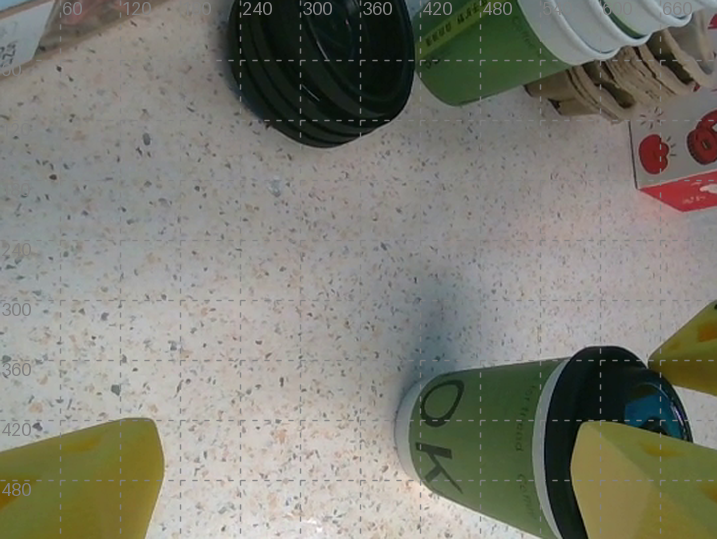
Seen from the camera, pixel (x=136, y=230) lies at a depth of two hundred fourteen millimetres.
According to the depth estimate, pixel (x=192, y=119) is two hundred thirty-six millimetres from the camera.
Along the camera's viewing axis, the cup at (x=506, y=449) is two hundred eight millimetres out.
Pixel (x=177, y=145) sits two hundred thirty millimetres from the camera.
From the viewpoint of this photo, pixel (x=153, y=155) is two hundred twenty-three millimetres away.
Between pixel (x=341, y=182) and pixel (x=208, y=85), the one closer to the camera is pixel (x=208, y=85).
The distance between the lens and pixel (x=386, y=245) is two hundred ninety-six millimetres.
